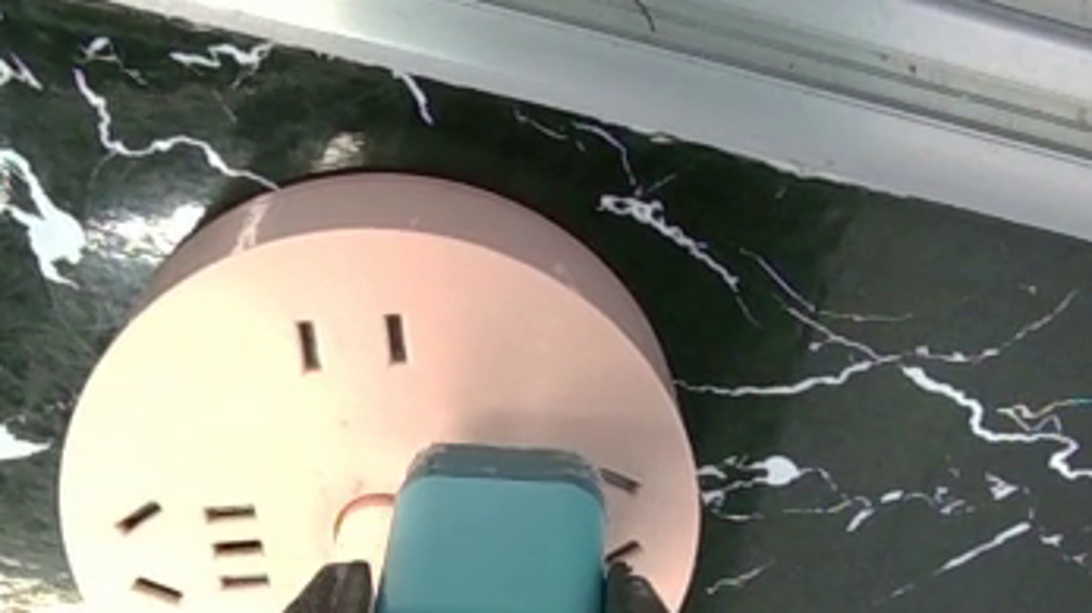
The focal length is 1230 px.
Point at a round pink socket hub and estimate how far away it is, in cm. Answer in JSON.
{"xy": [344, 325], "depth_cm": 17.1}
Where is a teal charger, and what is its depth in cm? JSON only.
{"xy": [489, 601], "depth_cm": 12.9}
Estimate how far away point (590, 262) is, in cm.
19.5
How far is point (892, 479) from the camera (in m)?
0.22
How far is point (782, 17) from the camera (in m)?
0.19
